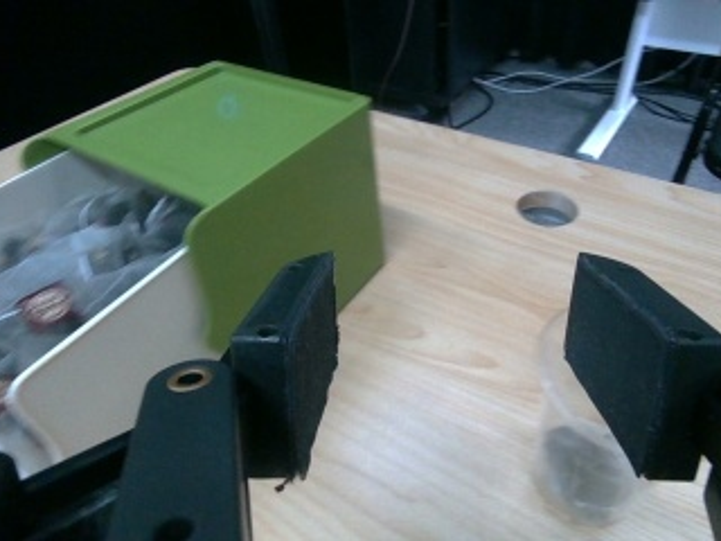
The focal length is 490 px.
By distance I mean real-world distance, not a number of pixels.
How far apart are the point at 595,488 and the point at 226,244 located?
190 mm

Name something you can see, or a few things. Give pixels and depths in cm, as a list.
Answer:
- cup (584, 436): 17.5 cm

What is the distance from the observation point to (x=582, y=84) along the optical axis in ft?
6.115

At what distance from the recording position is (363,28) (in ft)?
4.895

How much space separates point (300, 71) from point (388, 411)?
155.9 cm

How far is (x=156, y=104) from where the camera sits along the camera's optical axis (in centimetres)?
31.1

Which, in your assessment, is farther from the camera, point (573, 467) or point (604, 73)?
point (604, 73)

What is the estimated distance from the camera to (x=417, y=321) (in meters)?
0.323

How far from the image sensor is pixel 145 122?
0.962ft

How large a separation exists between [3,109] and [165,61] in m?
0.415

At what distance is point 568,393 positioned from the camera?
18.4 cm

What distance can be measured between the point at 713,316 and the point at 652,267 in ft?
0.173

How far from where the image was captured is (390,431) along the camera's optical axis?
0.268 m

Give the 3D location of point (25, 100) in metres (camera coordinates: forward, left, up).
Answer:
(1.021, 0.656, 0.336)

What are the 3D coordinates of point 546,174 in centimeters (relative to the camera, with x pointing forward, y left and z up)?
(42.9, -16.8, 8.7)

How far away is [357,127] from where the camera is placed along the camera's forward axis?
27.8cm

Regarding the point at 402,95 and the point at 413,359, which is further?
the point at 402,95

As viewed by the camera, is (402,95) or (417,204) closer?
(417,204)
